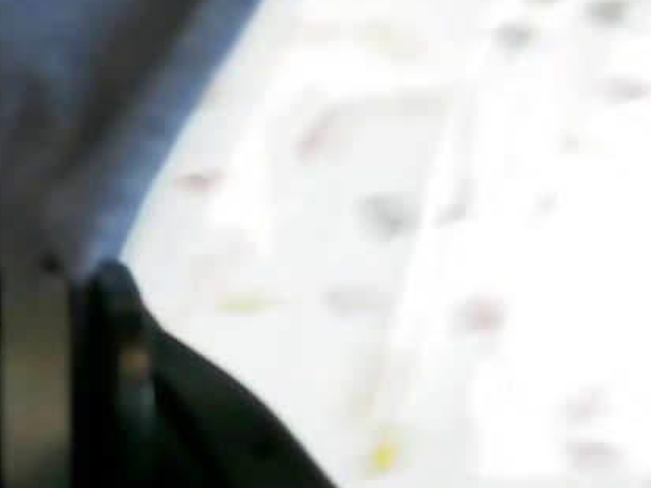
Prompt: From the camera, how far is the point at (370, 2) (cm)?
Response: The depth is 19.8 cm.

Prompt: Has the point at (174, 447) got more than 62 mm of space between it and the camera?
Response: yes

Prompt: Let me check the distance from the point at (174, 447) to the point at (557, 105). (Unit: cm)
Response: Somewhere around 14.1 cm.

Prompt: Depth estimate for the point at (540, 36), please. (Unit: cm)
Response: Somewhere near 20.6 cm.

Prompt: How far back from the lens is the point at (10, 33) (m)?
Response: Roughly 0.176 m from the viewpoint.

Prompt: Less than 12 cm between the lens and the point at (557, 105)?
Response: no

